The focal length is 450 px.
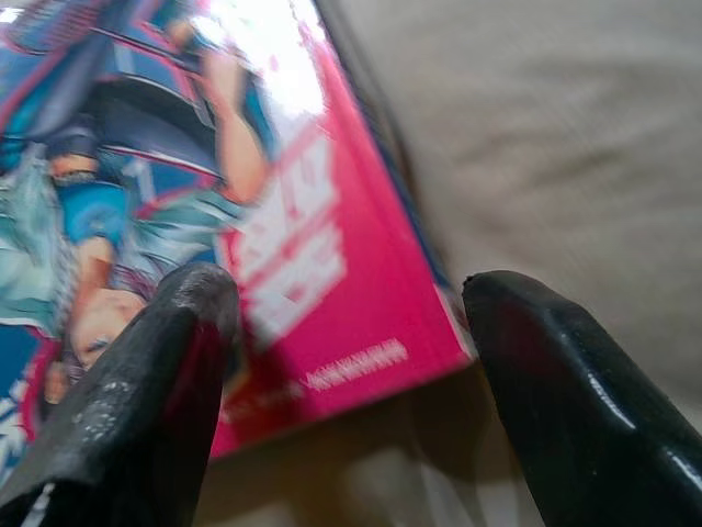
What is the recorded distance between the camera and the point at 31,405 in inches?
4.81

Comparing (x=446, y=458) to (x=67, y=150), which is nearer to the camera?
(x=446, y=458)

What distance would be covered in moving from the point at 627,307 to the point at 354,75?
0.326 ft

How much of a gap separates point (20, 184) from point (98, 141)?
34mm

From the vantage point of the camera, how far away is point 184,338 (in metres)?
0.067

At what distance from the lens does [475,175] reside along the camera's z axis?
12.1cm

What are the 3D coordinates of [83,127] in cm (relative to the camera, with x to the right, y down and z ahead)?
(-9.2, -4.6, 15.1)

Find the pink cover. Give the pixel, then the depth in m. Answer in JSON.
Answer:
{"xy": [286, 276], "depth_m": 0.110}

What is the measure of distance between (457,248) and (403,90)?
0.055m

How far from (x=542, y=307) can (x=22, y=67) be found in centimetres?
20.8

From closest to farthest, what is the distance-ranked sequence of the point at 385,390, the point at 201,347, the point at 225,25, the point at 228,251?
1. the point at 201,347
2. the point at 385,390
3. the point at 228,251
4. the point at 225,25

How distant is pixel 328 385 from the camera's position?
98mm

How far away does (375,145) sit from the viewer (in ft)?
0.379

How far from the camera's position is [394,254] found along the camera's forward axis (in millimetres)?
102

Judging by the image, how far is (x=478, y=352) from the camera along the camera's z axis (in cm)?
10.1

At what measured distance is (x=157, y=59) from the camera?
5.90 inches

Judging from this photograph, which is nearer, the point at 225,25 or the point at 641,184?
the point at 641,184

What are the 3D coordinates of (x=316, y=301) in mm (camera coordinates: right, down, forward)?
(-8, 10, 105)
